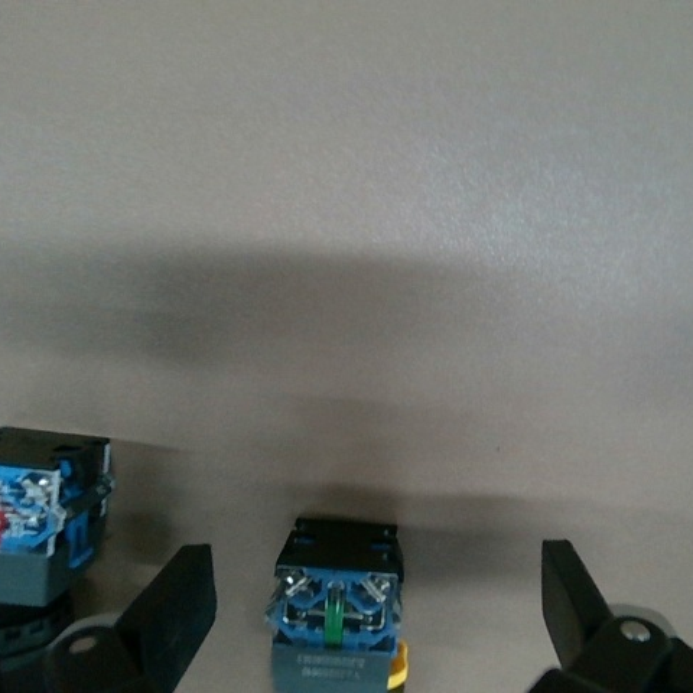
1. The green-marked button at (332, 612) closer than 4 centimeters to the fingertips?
Yes
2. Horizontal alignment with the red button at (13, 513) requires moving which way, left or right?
Left
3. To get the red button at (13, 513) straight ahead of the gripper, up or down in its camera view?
Up
